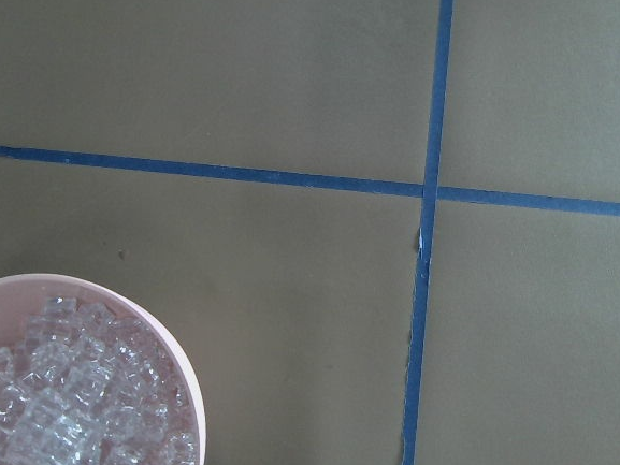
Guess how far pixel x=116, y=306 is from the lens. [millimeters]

344 millimeters

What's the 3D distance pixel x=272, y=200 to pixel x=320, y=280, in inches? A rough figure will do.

3 inches

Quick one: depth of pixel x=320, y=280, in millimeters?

383 millimeters

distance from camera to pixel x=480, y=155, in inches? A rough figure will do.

15 inches

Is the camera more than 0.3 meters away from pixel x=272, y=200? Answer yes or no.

Yes

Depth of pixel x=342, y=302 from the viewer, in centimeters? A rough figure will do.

38 centimeters

